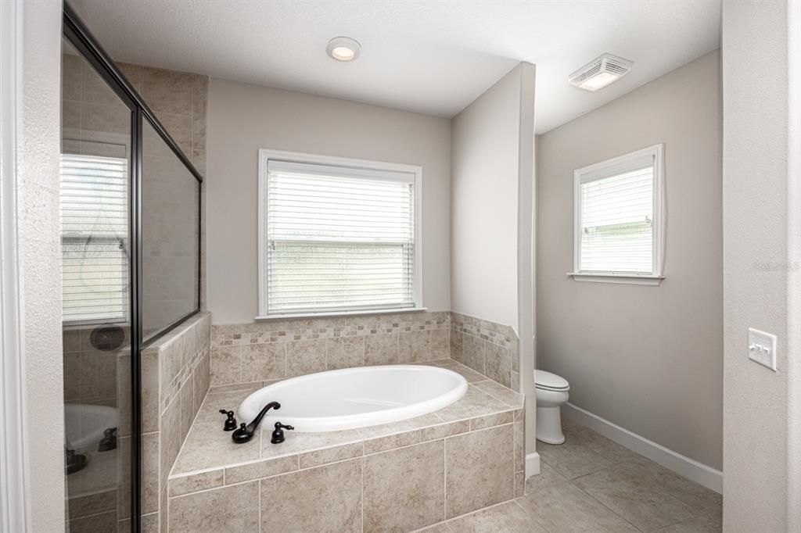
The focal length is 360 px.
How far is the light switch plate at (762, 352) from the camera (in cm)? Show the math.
Opposite edges: (749, 327), (775, 371)
True size ~ 16.5 cm
Size in the image = sqrt((775 - 749)**2 + (371 - 327)**2) = 51 px
Depth = focal length * true size / size in the image = 360 * 16.5 / 51 = 116.5 cm
